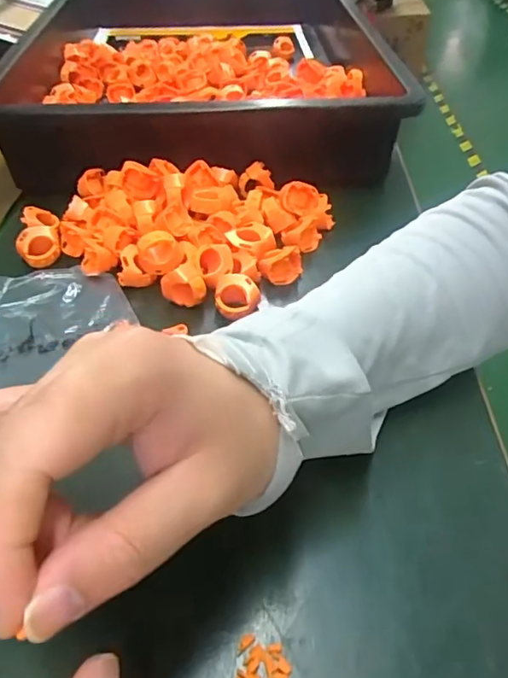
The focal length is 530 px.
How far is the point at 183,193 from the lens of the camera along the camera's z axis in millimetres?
403

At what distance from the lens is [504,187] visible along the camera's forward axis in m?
0.321

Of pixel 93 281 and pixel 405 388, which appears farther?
pixel 93 281

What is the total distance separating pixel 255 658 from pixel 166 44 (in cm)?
72.0

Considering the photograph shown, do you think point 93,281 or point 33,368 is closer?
point 33,368

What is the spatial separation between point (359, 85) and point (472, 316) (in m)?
0.367

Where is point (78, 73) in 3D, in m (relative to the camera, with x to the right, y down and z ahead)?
(-0.202, -0.305, 0.624)

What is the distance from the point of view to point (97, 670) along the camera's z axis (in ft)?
0.476

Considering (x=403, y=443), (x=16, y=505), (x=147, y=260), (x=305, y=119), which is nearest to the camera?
(x=16, y=505)

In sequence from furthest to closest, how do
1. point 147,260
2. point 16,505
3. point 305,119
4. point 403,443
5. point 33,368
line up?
point 305,119 → point 147,260 → point 33,368 → point 403,443 → point 16,505

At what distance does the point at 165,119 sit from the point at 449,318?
278 mm

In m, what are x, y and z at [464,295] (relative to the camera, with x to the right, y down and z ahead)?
(0.108, -0.022, 0.276)

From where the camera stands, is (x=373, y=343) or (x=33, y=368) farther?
(x=33, y=368)

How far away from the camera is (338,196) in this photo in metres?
0.500

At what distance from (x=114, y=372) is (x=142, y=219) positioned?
25.8 cm

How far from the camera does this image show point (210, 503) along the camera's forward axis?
0.544ft

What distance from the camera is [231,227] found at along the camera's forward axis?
392 millimetres

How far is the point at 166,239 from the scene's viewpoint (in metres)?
0.362

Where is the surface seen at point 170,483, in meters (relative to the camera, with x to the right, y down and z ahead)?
(-0.025, 0.044, 0.158)

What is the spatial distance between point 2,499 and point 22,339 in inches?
8.71

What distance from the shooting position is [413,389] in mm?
283

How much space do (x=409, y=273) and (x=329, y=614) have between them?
0.535ft

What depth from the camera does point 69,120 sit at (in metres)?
0.416
